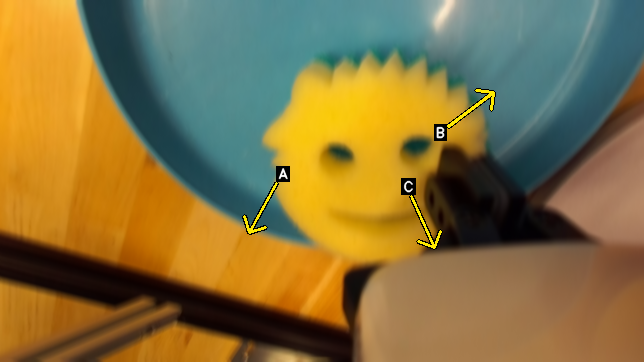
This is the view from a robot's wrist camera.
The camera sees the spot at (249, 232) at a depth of 10 inches.
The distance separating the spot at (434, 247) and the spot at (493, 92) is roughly 5 inches.
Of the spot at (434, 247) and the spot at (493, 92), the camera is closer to the spot at (434, 247).
